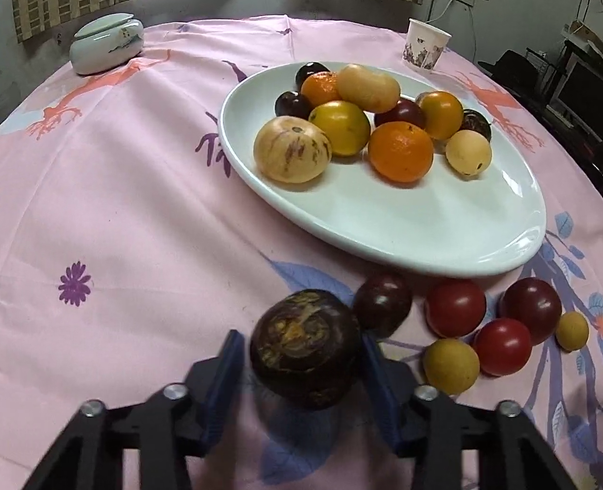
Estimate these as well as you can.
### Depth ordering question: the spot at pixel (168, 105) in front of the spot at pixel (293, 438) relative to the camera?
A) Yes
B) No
B

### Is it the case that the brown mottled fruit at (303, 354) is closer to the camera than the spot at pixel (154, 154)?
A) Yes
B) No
A

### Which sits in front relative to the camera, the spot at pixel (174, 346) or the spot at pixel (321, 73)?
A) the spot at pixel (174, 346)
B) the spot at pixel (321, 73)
A

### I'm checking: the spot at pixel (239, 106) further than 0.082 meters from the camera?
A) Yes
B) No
A

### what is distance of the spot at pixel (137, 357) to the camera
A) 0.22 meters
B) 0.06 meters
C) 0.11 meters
C

